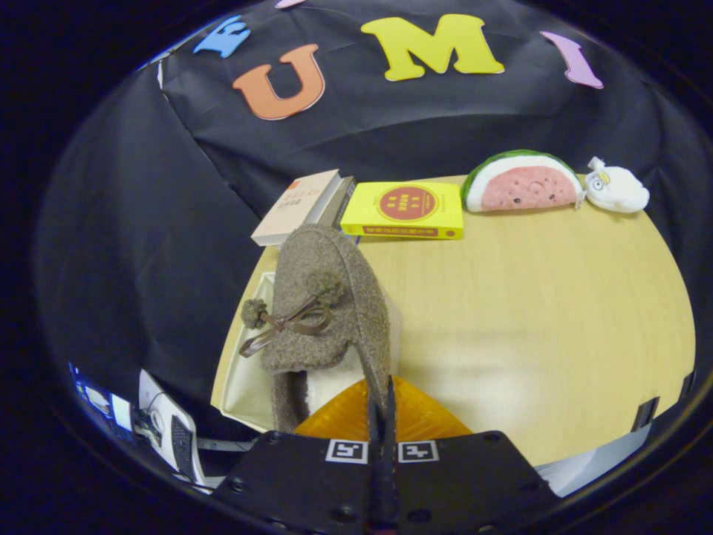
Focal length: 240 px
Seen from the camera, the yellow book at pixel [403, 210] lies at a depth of 51.2 cm.
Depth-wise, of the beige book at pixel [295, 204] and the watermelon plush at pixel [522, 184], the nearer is the watermelon plush.
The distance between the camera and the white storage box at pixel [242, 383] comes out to 29.1 cm.
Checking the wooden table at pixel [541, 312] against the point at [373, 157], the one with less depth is the wooden table at pixel [541, 312].
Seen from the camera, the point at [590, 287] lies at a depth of 28.0 cm.
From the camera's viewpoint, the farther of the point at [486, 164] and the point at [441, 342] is the point at [486, 164].
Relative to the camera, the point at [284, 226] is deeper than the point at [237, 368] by 23.9 cm.
